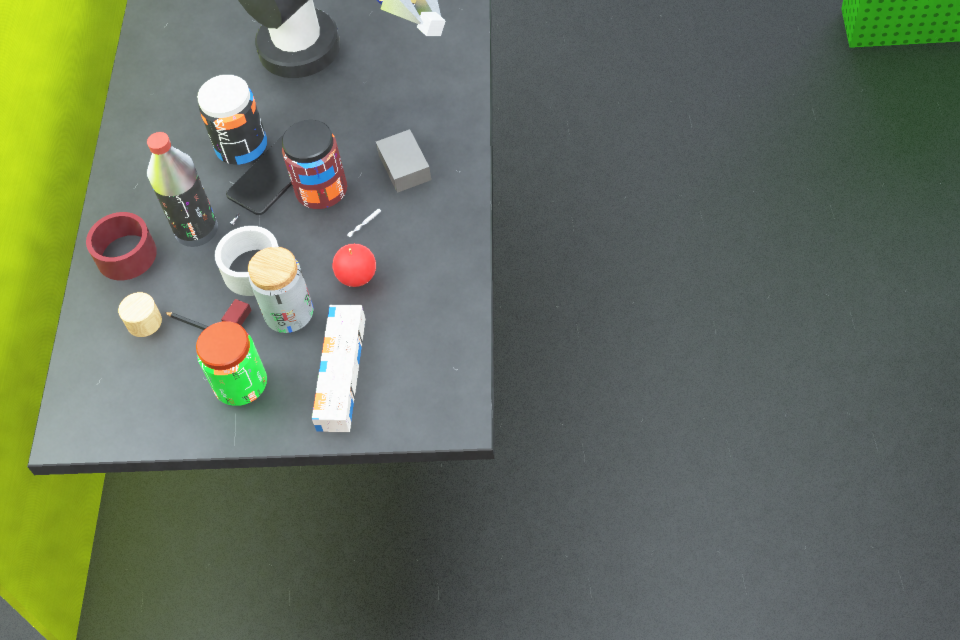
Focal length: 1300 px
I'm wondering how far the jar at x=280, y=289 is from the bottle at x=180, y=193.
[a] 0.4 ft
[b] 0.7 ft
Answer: b
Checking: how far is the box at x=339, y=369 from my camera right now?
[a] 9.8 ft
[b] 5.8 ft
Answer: b
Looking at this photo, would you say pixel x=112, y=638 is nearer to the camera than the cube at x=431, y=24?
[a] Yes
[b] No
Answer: b
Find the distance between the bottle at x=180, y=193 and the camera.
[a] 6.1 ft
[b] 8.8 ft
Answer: a
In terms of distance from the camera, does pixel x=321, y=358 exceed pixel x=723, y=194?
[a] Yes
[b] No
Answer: b
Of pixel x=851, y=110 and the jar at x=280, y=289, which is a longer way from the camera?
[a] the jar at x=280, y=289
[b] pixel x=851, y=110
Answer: b
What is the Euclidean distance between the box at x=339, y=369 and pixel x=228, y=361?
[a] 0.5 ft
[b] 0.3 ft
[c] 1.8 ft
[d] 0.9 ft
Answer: a
